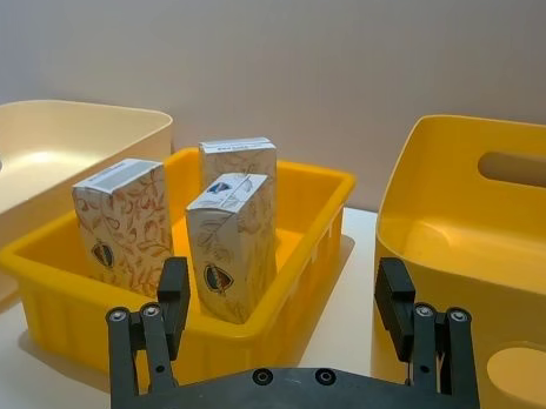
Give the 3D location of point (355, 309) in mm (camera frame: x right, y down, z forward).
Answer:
(64, 81, 365)

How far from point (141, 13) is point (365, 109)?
0.937 feet

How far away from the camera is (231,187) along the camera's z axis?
301 millimetres

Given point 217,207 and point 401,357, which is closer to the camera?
point 401,357

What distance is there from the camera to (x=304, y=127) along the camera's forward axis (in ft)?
1.687

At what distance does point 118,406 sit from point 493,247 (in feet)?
1.390

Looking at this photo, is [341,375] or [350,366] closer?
[341,375]

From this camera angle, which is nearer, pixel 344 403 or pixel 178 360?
pixel 344 403

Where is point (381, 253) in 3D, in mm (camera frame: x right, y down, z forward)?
(52, 23, 226)

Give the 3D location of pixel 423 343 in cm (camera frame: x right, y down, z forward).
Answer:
(4.4, 4.1, 14.1)

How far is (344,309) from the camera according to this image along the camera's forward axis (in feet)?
1.196

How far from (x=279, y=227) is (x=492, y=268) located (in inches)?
7.87

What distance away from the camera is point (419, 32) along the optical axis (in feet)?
1.424

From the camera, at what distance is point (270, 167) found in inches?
15.34

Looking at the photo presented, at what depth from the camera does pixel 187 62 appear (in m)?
0.534

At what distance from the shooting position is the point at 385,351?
0.233 meters

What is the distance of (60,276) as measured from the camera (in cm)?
26.4

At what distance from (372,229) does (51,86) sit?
477mm

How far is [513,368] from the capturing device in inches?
12.75

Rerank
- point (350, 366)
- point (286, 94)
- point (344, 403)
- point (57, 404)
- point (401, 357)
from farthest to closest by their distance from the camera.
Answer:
point (286, 94) → point (350, 366) → point (57, 404) → point (401, 357) → point (344, 403)

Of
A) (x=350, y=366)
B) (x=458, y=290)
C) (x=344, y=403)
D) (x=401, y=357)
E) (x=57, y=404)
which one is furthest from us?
(x=350, y=366)

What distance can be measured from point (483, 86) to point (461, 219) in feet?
0.433

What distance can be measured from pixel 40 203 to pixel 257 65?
0.894 feet
